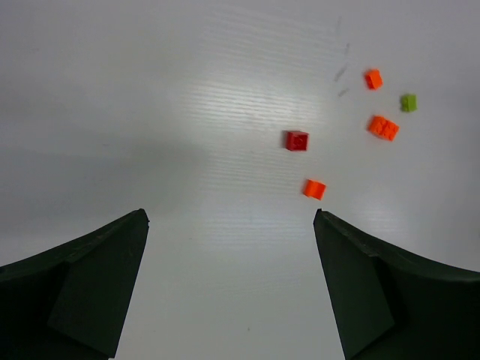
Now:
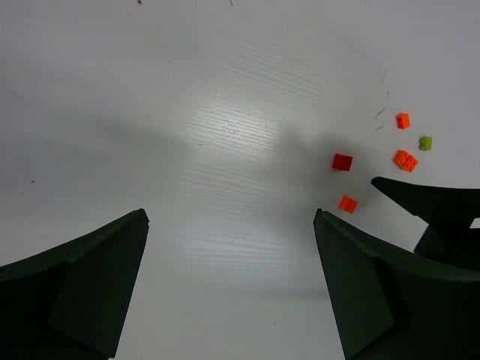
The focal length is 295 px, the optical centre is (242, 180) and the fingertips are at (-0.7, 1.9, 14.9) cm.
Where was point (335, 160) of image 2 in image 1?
[288, 140]
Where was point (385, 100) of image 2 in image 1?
[345, 56]
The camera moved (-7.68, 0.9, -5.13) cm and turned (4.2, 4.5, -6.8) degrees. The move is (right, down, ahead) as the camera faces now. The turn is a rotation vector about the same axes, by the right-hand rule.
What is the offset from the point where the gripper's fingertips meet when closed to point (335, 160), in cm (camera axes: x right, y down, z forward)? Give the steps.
Match in image 1: (288, 140)
Lens distortion: small
Without the rotation = (288, 140) rotated by (-4.2, -4.5, 6.8) degrees = (267, 166)
Shift in x = 267 - 335 = -68 px
Pixels from centre = 267 - 242 = 25 px
Depth = (focal length × move right - pixels from centre × move ahead) / shift = (295 × (-7.68) - 25 × (-5.13)) / (-68) = (-2265.6 - (-128.25)) / (-68) = -2137.35 / (-68) = 31.4 cm
Right of the camera = (x - centre x) × depth / focal length = (335 - 242) × 31.4 / 295 = 9.9 cm
Down from the camera = (y - centre y) × depth / focal length = (160 - 180) × 31.4 / 295 = -2.1 cm
From the fingertips = (right, down, depth) - fingertips = (9.9, -2.1, 31.4) - (-0.7, 1.9, 14.9) = (10.6, -4.0, 16.5) cm
Between the fingers? no
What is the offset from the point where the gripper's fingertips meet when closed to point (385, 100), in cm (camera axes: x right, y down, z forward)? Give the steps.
Match in image 1: (345, 56)
Lens distortion: small
Without the rotation = (345, 56) rotated by (-4.2, -4.5, 6.8) degrees = (329, 94)
Shift in x = 329 - 385 = -56 px
Pixels from centre = 329 - 242 = 87 px
Depth = (focal length × move right - pixels from centre × move ahead) / shift = (295 × (-7.68) - 87 × (-5.13)) / (-56) = (-2265.6 - (-446.31)) / (-56) = -1819.29 / (-56) = 32.5 cm
Right of the camera ≈ 15.9 cm
Down from the camera ≈ -8.9 cm
From the fingertips = (right, down, depth) - fingertips = (15.9, -8.9, 32.5) - (-0.7, 1.9, 14.9) = (16.6, -10.8, 17.6) cm
Between the fingers? no
